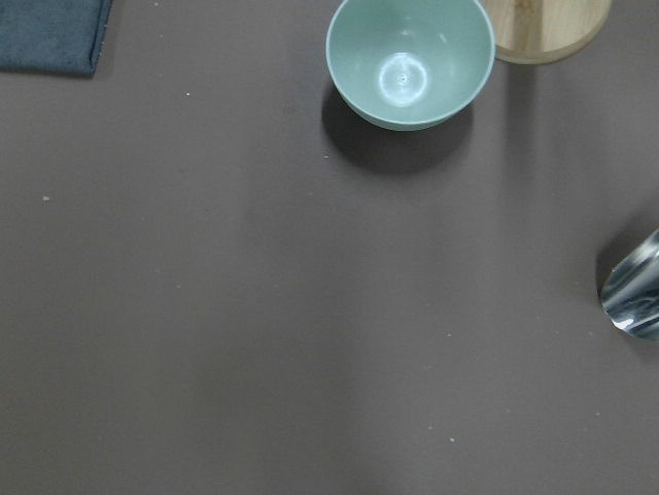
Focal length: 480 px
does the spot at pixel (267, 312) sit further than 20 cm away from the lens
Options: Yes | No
Yes
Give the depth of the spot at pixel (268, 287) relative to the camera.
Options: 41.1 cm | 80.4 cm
41.1 cm
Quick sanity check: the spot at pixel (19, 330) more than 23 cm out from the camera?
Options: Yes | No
Yes
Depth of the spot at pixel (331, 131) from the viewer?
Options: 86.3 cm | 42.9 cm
42.9 cm
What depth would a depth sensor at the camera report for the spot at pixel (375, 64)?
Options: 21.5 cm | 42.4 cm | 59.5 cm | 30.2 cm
42.4 cm
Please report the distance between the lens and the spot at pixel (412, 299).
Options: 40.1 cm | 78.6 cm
40.1 cm
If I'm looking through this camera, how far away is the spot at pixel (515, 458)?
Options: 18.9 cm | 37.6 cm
37.6 cm
